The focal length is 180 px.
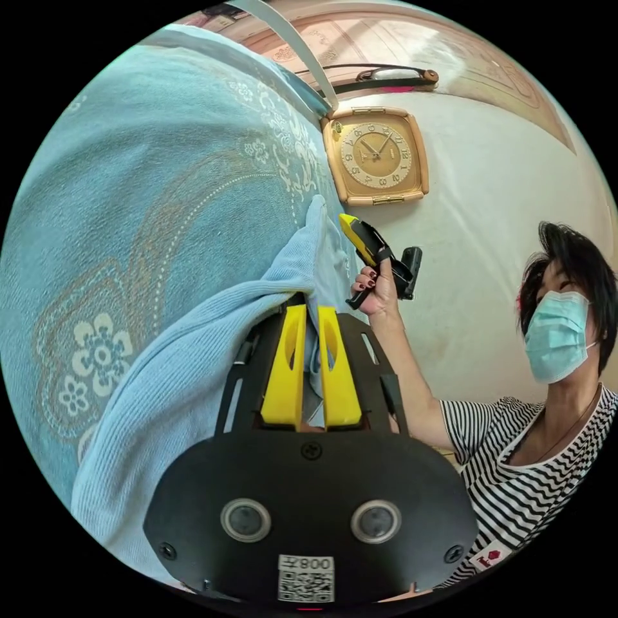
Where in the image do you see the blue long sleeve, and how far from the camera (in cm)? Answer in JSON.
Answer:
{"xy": [194, 360], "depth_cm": 9.6}

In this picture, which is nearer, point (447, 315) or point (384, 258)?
point (384, 258)

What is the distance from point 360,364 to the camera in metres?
0.081

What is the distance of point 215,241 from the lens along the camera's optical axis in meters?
0.144

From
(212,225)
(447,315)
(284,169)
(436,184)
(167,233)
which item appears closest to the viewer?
(167,233)

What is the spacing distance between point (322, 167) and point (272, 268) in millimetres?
496

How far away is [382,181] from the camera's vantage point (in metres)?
0.605

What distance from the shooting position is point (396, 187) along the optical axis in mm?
605

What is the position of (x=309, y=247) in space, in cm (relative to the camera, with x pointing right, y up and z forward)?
(-0.1, 10.0, 26.0)

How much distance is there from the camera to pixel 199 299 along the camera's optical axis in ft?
0.423

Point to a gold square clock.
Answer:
(376, 154)

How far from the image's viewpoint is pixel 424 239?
74.5 cm

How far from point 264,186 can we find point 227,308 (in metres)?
0.193

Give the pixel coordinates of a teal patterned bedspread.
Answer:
(128, 194)

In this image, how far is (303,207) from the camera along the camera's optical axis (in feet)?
1.087

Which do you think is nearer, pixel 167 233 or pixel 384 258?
pixel 167 233

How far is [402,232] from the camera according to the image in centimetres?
76.3

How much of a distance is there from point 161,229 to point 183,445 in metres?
0.157

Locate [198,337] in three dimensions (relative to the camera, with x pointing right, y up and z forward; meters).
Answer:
(-0.073, -0.015, 0.104)

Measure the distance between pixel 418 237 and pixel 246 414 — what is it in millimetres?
978
